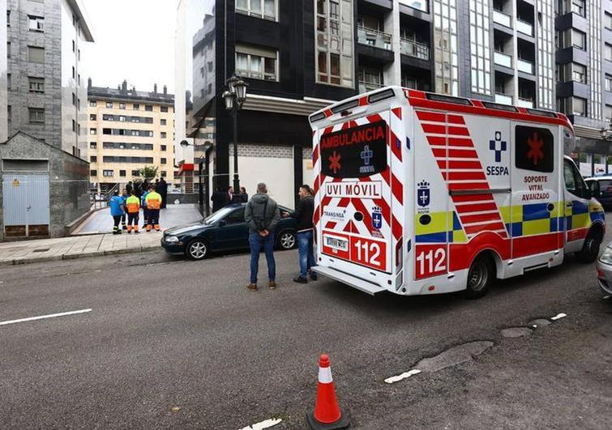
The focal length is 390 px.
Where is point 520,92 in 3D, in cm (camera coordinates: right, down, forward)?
(1756, -1001, 3167)

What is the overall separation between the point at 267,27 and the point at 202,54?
4075 millimetres

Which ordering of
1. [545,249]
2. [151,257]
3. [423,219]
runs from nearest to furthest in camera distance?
[423,219] < [545,249] < [151,257]

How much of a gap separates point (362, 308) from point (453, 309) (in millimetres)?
1262

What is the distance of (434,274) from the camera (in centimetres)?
515

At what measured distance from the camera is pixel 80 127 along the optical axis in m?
44.0

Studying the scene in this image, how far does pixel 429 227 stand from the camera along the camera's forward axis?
5.05 meters

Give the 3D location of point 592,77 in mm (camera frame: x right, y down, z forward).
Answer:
(27004, -13005, 36562)

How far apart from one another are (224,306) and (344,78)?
17.8 meters

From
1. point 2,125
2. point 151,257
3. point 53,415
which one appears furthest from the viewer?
point 2,125

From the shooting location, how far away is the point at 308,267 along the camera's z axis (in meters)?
7.80

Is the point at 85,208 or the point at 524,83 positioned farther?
the point at 524,83

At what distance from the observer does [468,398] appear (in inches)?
128

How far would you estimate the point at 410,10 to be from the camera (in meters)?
23.9

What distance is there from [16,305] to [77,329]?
6.81 feet

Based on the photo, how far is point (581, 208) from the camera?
761cm

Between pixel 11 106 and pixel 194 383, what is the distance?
4061cm

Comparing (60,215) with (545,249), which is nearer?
(545,249)

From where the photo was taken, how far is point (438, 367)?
12.5ft

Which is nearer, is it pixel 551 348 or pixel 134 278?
pixel 551 348

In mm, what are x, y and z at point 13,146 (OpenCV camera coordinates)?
(-10326, -2431, 13672)

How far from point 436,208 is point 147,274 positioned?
20.6ft

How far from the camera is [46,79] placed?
35125 mm
